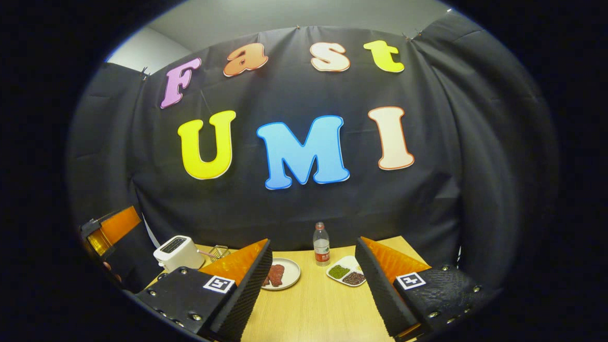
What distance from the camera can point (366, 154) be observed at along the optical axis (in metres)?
0.623

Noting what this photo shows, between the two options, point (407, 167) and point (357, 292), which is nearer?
point (357, 292)

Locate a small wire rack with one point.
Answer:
[218, 252]

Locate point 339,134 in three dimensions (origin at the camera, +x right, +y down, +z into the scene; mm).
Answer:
(138, -161, 621)

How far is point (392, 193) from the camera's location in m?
0.624

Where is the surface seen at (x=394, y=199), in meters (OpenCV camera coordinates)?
(0.386, 0.135, 0.625)

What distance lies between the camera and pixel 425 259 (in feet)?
1.777

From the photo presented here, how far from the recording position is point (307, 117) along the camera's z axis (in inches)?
24.29

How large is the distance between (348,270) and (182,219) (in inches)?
32.81

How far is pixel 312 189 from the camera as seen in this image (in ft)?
2.147

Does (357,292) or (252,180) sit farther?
(252,180)

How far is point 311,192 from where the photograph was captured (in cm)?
65.6

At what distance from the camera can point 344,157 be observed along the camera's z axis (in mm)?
631

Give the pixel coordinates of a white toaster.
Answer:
[178, 252]

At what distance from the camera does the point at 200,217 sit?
0.680 m

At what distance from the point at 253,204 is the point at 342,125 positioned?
517 millimetres

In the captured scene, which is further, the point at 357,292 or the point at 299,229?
the point at 299,229

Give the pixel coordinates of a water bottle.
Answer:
(321, 244)

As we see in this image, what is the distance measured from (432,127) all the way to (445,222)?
0.504m

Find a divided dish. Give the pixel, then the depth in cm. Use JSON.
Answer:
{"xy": [347, 272], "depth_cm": 47.7}

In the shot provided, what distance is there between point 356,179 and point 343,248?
35.8 cm
